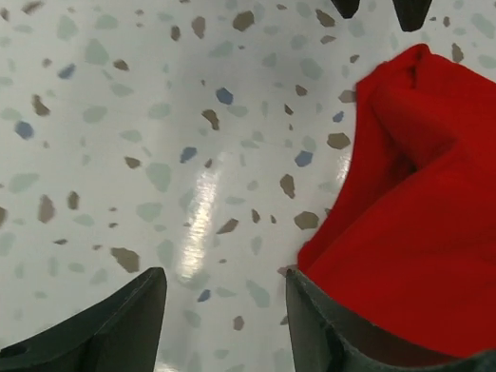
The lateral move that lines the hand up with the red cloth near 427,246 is 5.2 in right.
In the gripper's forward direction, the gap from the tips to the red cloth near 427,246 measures 2.8 in.
